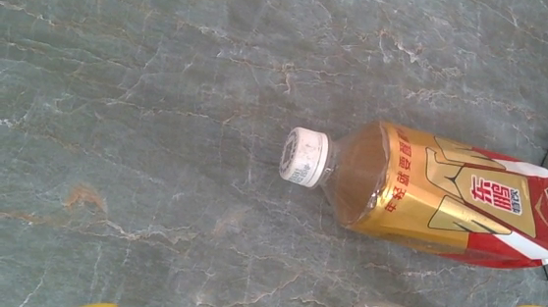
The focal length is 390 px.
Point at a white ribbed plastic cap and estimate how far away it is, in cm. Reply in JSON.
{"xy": [304, 157], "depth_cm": 19.8}
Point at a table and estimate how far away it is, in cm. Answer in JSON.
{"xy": [147, 91], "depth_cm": 21.9}
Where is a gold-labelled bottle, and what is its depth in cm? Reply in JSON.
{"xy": [452, 200], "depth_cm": 20.6}
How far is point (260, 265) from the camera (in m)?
0.224
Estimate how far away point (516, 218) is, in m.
0.220
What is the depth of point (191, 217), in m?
0.215
